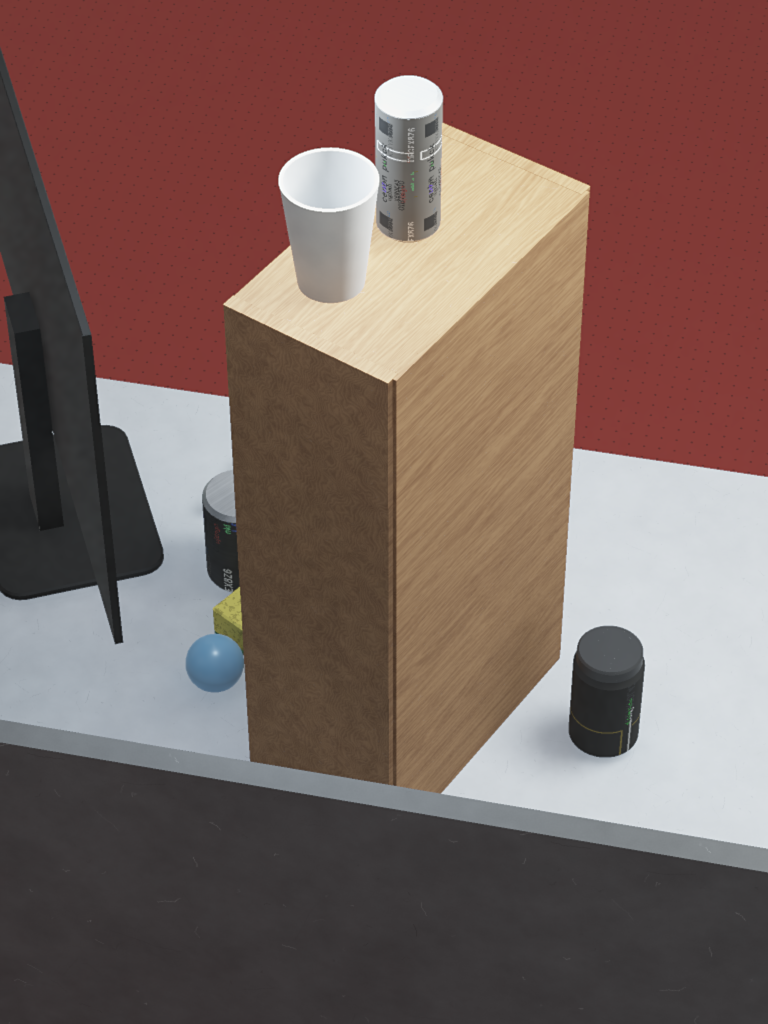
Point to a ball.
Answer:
(214, 663)

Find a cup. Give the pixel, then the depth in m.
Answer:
[329, 221], 2.173 m

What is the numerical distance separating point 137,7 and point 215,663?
254.0 centimetres

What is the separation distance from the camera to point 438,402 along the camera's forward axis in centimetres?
226.7

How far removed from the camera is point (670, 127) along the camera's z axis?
187.03 inches

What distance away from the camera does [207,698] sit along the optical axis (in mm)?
2727

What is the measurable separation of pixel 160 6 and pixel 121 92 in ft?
0.835

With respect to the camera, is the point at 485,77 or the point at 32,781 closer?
the point at 32,781

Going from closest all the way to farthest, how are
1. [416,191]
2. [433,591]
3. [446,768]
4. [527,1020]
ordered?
[527,1020]
[416,191]
[433,591]
[446,768]

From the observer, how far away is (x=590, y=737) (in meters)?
2.650

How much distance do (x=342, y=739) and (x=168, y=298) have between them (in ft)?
6.609

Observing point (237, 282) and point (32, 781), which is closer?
point (32, 781)

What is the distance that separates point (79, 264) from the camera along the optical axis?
4.508m

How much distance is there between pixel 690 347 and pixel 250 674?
1.944m

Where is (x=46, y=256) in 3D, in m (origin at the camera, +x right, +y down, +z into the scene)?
(-0.298, -0.225, 2.489)

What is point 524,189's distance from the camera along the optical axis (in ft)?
7.697

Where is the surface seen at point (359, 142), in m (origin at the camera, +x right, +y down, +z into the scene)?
(-0.041, -0.619, 4.725)

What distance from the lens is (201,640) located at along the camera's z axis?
270.8cm

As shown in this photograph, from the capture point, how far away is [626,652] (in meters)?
2.602
